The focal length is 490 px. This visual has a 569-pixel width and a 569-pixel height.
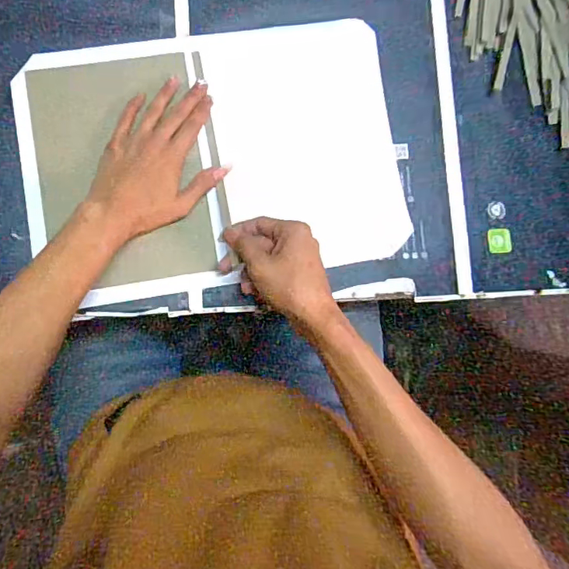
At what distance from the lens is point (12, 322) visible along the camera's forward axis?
0.341 meters

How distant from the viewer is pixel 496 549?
1.304 ft

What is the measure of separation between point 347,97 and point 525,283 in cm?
28.4

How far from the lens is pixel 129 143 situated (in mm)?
451

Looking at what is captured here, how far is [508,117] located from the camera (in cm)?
57.1

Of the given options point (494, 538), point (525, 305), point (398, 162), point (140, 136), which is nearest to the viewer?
point (494, 538)

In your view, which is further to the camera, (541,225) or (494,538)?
(541,225)

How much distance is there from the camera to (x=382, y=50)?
544 millimetres

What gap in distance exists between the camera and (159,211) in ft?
1.486

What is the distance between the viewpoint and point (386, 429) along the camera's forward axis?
42.0 centimetres

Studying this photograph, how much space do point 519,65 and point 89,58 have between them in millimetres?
469

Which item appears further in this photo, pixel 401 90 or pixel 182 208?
pixel 401 90

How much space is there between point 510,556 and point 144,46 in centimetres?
54.4

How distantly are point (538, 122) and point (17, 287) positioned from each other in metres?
0.564

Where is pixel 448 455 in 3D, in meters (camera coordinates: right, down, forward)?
(0.122, 0.130, 0.420)

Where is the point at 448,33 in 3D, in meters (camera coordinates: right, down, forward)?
(0.179, -0.282, 0.551)

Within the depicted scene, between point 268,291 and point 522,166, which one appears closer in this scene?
point 268,291

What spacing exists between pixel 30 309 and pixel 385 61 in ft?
1.483

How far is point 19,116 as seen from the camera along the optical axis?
17.63 inches

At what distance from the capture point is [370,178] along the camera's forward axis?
1.797 feet

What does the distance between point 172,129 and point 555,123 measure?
0.420 metres

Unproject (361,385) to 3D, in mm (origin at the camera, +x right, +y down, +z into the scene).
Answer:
(58, 79, 417)

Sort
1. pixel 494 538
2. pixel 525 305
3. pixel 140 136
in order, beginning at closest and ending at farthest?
pixel 494 538 < pixel 140 136 < pixel 525 305
